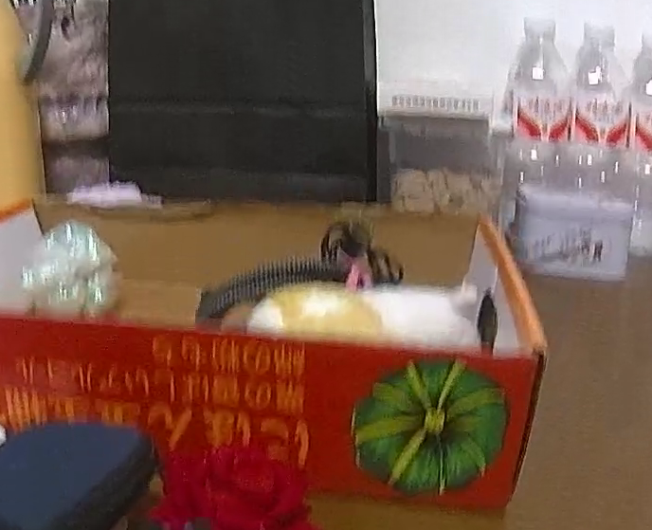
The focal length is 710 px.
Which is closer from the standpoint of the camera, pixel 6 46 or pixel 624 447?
pixel 624 447

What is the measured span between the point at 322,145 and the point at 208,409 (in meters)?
0.402

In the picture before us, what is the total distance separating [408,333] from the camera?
31.9 centimetres

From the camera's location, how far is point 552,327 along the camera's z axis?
471 millimetres

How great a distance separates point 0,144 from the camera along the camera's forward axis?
540mm

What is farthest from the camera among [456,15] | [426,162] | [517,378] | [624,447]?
[456,15]

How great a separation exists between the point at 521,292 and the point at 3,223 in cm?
33.6

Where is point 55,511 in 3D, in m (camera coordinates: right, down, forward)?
(-0.076, 0.070, 0.183)

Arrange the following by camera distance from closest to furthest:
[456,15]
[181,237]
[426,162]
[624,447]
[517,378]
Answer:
1. [517,378]
2. [624,447]
3. [181,237]
4. [426,162]
5. [456,15]

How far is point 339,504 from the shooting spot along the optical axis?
0.871 ft

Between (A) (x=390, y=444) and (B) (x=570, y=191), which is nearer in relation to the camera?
(A) (x=390, y=444)

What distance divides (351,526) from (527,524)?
72 millimetres

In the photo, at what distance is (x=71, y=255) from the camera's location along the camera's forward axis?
412 millimetres

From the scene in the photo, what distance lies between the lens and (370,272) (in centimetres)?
35.7

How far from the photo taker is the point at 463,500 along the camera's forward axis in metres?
0.262

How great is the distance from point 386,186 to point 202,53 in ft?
0.678

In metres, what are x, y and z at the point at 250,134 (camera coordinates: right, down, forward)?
(-0.066, -0.120, 0.639)

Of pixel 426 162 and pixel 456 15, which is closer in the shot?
pixel 426 162

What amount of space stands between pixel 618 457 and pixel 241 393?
0.186 m

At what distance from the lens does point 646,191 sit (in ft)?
2.136

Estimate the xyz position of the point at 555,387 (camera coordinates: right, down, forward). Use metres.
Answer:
(0.131, 0.064, 0.381)

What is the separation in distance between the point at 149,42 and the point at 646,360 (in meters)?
0.504

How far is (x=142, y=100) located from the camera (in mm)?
653
